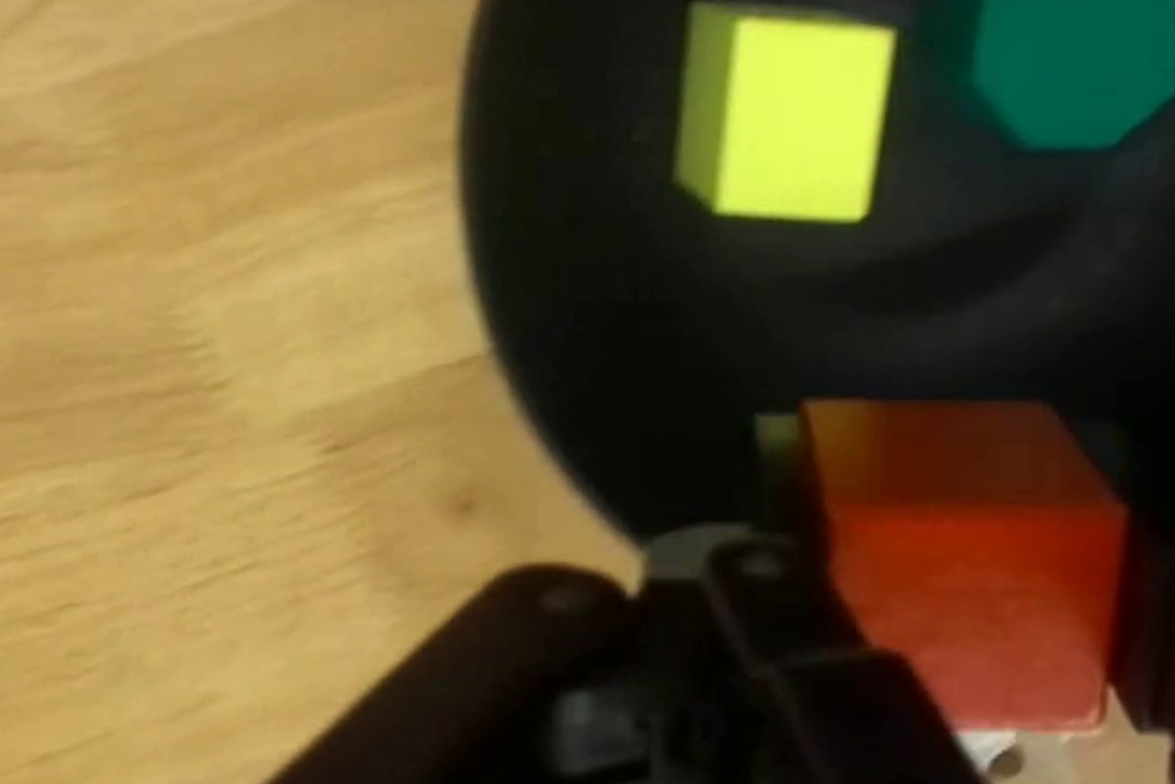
the yellow block grasp width = 1.5 inches.
lens-to-yellow block distance = 9.1 inches.
